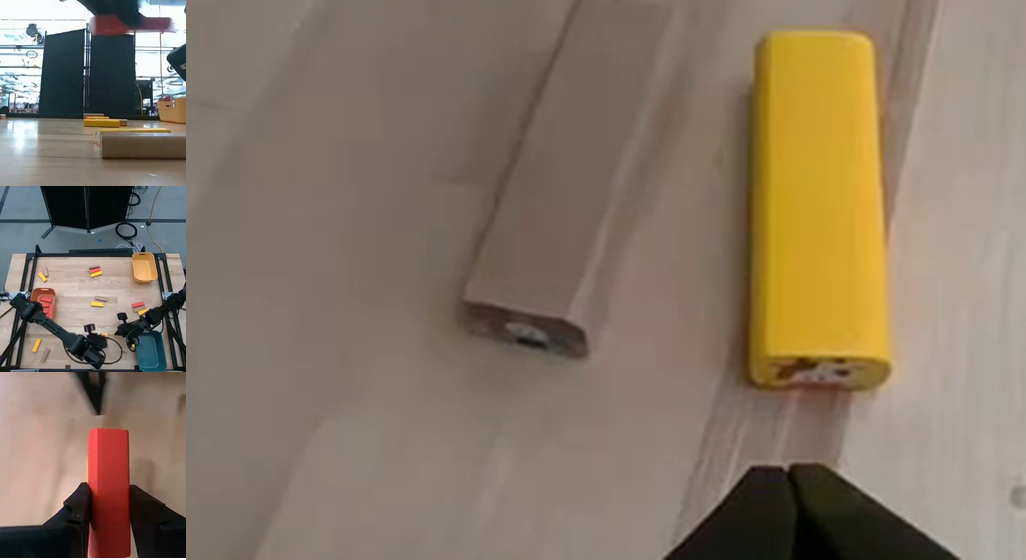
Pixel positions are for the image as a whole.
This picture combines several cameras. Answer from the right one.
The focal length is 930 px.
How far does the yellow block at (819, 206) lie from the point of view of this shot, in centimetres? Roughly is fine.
17
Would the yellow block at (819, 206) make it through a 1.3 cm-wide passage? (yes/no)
no
